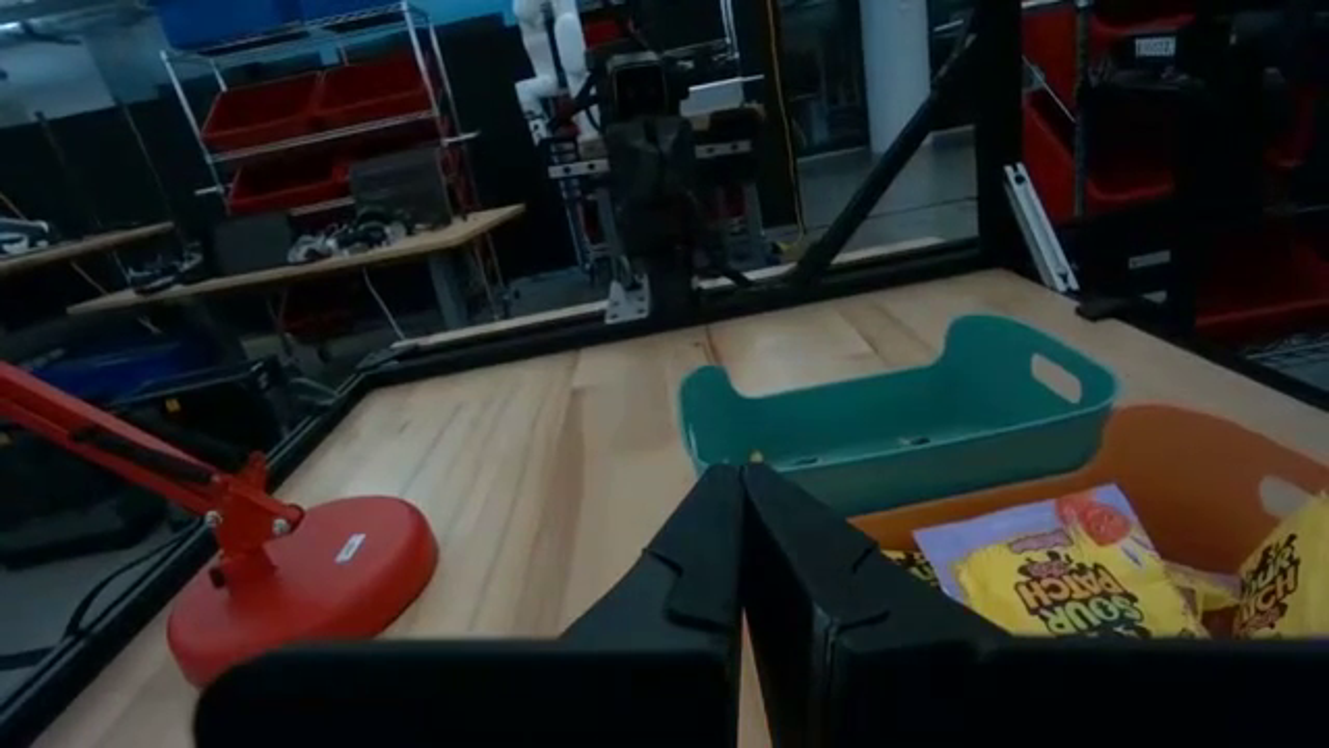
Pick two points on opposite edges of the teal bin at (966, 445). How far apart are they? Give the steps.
Physical size ≈ 21.0 cm
Edges: (692, 458), (1112, 377)
Size in the image = √((1112 - 692)² + (458 - 377)²) = 428 px
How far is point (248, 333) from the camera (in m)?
3.503
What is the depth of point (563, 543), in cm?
41.6
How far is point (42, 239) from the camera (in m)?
3.237
